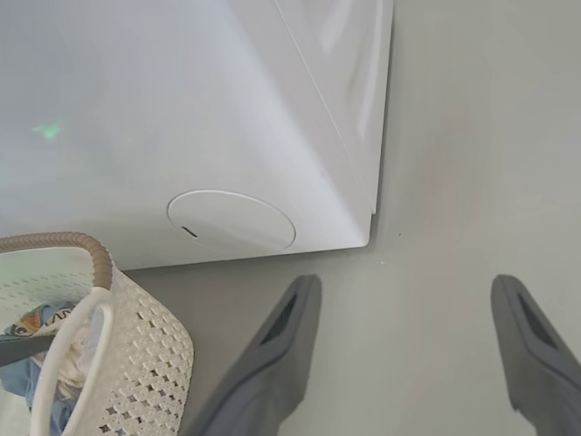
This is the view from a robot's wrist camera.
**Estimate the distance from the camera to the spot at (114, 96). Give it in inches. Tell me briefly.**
Approximately 11.2 in.

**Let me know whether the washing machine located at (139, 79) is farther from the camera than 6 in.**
Yes.

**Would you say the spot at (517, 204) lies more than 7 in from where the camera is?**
Yes.

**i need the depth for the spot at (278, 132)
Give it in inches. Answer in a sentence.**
Its depth is about 11.1 in.

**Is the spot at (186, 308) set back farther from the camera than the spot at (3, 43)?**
Yes.

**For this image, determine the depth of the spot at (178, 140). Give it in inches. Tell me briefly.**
Depth: 12.2 in.

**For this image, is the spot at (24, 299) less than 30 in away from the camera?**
Yes.

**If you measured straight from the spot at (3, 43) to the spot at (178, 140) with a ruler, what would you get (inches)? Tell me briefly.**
Straight line: 4.0 in.

